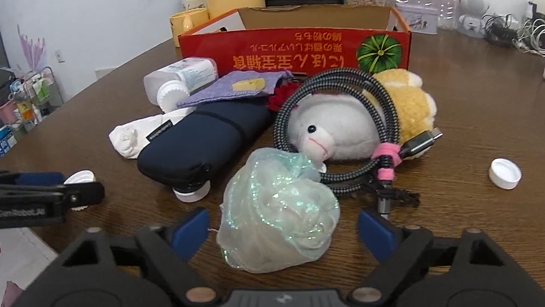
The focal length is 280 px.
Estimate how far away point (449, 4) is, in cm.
58.4
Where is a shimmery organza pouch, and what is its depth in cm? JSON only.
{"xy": [279, 213], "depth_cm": 12.9}
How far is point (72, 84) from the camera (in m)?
1.350
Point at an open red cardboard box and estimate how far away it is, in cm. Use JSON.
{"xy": [296, 53], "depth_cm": 35.9}
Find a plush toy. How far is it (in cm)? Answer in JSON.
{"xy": [342, 125], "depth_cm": 20.4}
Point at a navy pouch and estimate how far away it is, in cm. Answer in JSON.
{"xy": [205, 140], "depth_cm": 21.3}
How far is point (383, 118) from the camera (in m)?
0.188
